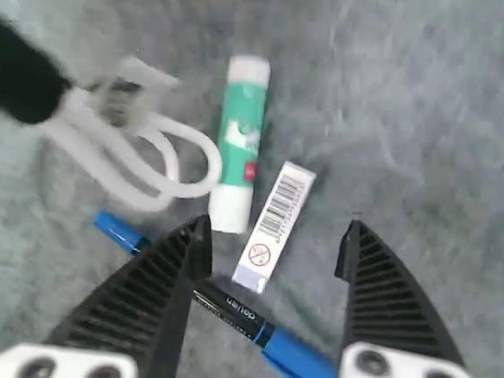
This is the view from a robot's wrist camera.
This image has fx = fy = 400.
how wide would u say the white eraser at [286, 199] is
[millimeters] 15 mm
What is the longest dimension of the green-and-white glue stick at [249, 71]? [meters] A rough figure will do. 0.08 m
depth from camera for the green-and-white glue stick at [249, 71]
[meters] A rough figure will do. 0.19 m
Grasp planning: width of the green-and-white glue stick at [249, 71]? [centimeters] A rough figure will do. 2 cm
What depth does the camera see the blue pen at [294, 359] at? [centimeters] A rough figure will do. 18 cm
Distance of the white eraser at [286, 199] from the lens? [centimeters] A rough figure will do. 18 cm
